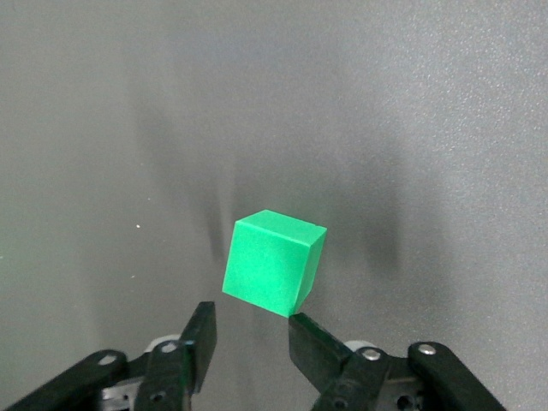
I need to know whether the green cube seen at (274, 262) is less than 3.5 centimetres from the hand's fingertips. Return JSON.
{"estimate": false}

